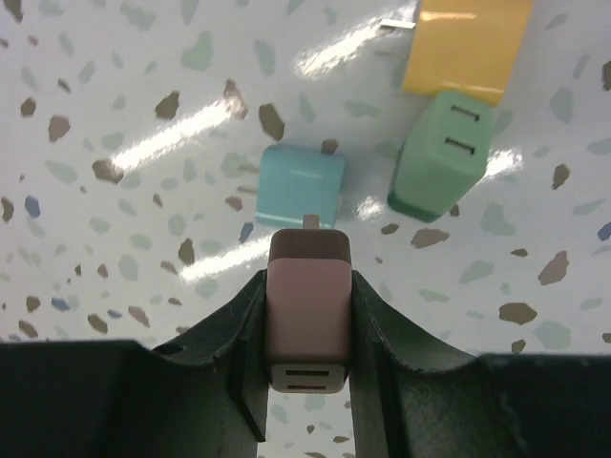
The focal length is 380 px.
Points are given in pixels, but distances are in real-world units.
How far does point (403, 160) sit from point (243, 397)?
0.12 metres

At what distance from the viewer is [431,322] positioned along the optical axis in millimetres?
239

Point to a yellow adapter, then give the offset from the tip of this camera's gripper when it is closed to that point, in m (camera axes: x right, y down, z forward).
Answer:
(466, 43), offset (0.063, -0.095, 0.001)

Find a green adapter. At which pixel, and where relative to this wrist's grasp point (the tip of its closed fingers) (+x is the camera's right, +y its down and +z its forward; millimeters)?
[441, 153], offset (51, -49, -5)

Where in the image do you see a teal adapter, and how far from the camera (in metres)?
[301,186], 0.188 metres

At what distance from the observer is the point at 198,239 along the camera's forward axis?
0.24 meters

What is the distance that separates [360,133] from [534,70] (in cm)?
8.5

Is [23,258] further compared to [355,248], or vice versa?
[23,258]

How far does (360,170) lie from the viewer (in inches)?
8.14

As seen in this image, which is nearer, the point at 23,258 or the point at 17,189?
the point at 17,189

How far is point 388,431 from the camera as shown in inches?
2.81

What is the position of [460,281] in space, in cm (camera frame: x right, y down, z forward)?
(8.8, 2.8, 22.3)

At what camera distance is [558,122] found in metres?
0.18

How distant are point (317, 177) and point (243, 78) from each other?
6.8cm

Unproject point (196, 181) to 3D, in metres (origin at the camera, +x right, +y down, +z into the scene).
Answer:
(-0.071, -0.032, 0.227)

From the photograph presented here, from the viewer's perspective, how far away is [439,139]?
0.480ft

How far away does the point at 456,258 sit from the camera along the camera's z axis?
8.58 inches

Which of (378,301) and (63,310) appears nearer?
(378,301)

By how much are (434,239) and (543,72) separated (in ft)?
0.32

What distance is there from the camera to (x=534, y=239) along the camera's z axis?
0.21 m
